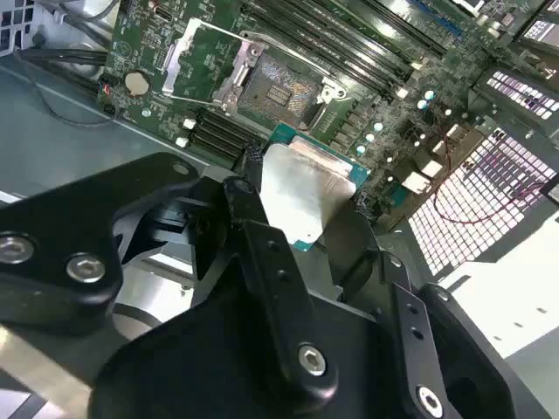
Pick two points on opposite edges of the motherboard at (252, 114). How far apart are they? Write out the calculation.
Actual size ≈ 32.3 cm
Edge pixels: (120, 114), (479, 114)
Apparent size = 479 − 120 = 359 px
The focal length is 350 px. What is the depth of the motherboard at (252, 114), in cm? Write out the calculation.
Depth = focal length × actual size ÷ apparent size = 350 × 32.3 ÷ 359 = 31.5 cm
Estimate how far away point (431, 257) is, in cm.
28.8
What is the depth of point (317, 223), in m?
0.156
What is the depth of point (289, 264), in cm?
8.1
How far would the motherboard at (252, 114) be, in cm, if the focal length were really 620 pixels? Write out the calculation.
Depth = focal length × actual size ÷ apparent size = 620 × 32.3 ÷ 359 = 55.8 cm
